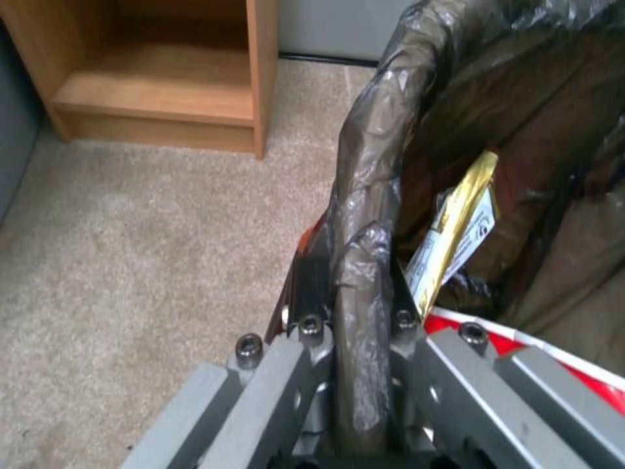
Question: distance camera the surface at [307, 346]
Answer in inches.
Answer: 4.0 inches, roughly.

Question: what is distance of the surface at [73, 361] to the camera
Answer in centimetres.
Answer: Its depth is about 43.2 centimetres.

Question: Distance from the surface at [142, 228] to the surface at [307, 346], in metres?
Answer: ~0.541 metres

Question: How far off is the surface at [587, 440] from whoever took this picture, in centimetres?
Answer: 6.9 centimetres, roughly.

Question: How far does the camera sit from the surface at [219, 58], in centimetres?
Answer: 73.7 centimetres.

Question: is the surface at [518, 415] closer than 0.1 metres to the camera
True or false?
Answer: True.

